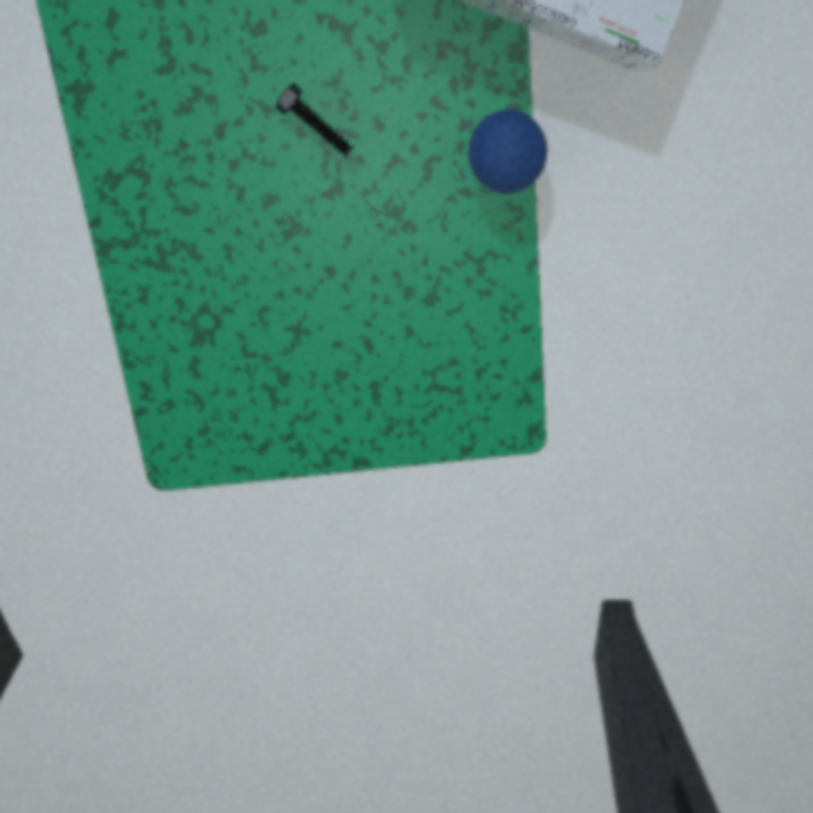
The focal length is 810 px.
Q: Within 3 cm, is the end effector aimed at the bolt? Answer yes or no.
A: No.
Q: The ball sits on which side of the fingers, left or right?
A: Should be right.
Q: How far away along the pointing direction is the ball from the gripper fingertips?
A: Close to 27.4 cm.
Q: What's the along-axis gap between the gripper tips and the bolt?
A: About 29.7 cm, forward only.
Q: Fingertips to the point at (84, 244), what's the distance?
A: 32.8 cm in a straight line.
